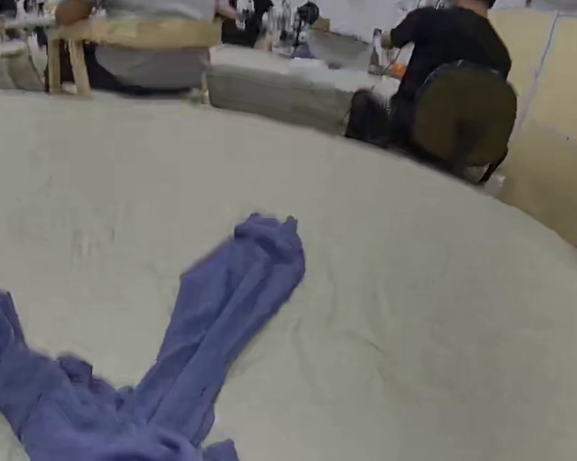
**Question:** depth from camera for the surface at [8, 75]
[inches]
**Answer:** The depth is 96.4in.

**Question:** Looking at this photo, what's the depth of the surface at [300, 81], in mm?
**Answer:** About 1906mm.

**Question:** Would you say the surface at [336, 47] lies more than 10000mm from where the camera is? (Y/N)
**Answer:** N

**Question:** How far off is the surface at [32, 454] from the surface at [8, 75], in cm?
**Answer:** Roughly 333.6cm.

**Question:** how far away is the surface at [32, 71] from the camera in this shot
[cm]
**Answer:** 283.9cm or so.

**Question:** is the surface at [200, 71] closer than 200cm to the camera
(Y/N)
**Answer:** Y

